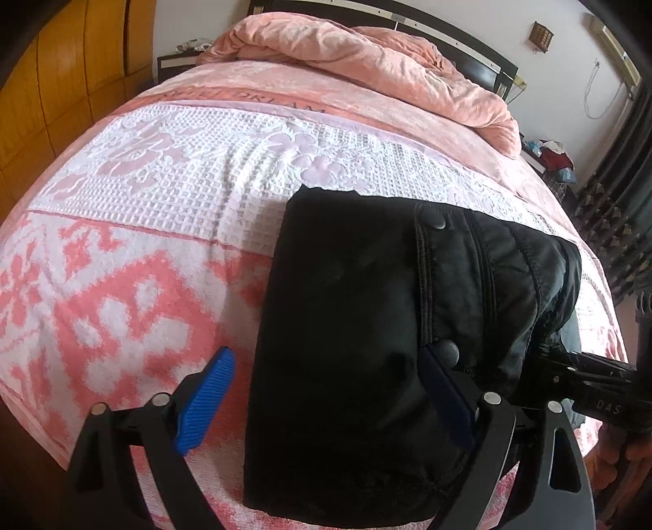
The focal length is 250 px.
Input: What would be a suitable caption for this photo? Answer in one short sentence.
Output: A gripper reaches toward folded black fabric lying on a pink and white bed.
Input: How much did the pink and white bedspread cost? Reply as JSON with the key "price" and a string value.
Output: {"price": "can't tell from the photo"}
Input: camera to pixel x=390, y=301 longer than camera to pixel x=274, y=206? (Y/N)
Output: N
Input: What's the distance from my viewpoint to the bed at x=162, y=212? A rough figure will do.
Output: approx. 213 millimeters
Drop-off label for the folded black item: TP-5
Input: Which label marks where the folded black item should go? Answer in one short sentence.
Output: The folded black item should go to TP-5.
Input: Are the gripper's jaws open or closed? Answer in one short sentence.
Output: The gripper's jaws are open.
